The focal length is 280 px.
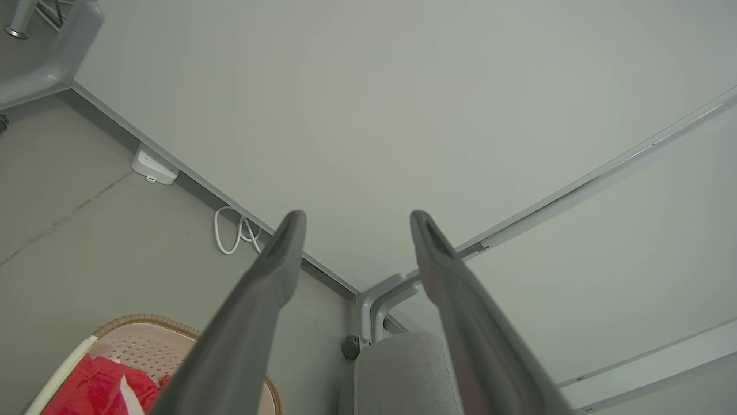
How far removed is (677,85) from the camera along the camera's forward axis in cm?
58.9

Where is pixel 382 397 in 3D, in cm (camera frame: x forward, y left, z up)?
(57.6, -3.0, -41.8)

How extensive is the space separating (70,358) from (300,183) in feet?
1.636

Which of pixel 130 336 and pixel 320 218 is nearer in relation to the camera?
pixel 130 336

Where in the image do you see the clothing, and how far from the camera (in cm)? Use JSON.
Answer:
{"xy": [98, 386], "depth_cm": 33.4}

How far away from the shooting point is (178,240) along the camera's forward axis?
2.077ft

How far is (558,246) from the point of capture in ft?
2.823

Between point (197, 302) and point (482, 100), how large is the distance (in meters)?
0.749

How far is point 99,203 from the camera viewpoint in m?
0.538

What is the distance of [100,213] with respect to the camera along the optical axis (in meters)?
0.529

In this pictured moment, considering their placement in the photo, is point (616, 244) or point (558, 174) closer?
point (558, 174)

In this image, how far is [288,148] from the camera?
0.651 m

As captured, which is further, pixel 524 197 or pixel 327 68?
pixel 524 197

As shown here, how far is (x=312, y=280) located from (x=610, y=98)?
3.043 feet

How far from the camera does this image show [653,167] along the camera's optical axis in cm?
70.0

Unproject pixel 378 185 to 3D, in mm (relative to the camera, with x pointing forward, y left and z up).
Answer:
(716, -25, 31)

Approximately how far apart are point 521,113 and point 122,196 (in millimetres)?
888

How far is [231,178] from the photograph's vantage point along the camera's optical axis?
69.0 centimetres
